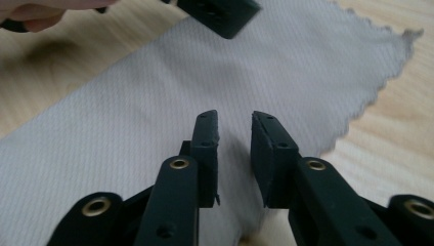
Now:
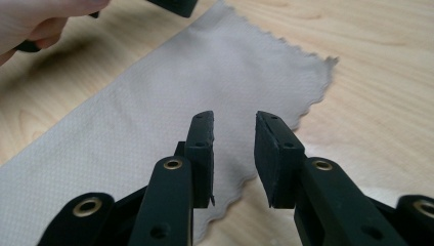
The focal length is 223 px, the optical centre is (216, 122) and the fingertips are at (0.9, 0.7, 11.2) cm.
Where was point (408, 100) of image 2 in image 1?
out of view
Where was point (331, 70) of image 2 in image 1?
[411, 43]
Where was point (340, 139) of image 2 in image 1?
[422, 115]
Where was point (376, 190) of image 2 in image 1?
out of view
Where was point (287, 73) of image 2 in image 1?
[358, 44]
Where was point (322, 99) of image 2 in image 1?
[400, 75]
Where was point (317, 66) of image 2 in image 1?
[393, 39]
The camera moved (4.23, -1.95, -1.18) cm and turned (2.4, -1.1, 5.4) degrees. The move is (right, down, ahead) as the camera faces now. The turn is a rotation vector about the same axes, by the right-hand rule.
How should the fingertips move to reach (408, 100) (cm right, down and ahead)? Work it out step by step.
Same point in image 1: out of view, so can't triangulate
Depth by eye ≈ 13.8 cm
Right of the camera = (x − centre x) × depth / focal length = (408 − 216) × 13.8 / 223 = 11.9 cm
Down from the camera = (y − centre y) × depth / focal length = (100 − 122) × 13.8 / 223 = -1.4 cm
From the fingertips = (right, down, depth) − fingertips = (11.9, -1.4, 13.8) − (0.9, 0.7, 11.2) = (11.0, -2.1, 2.6) cm
Is that point where the fingertips would close? no
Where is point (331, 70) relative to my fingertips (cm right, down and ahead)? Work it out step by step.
Same point in image 1: (411, 43)
Lens distortion: small
Without the rotation = (411, 43) rotated by (-2.4, 1.1, -5.4) degrees = (408, 34)
Parallax in x = 408 − 331 = 77 px
Pixels from centre = 408 − 216 = 192 px
Depth = (focal length × move right − pixels from centre × move ahead) / parallax = (223 × 4.23 − 192 × (-1.18)) / 77 = (943.29 − (-226.56)) / 77 = 1169.85 / 77 = 15.2 cm
Right of the camera = (x − centre x) × depth / focal length = (331 − 216) × 15.2 / 223 = 7.8 cm
Down from the camera = (y − centre y) × depth / focal length = (70 − 122) × 15.2 / 223 = -3.5 cm
From the fingertips = (right, down, depth) − fingertips = (7.8, -3.5, 15.2) − (0.9, 0.7, 11.2) = (6.9, -4.2, 4.0) cm
Is that point where the fingertips would close? no
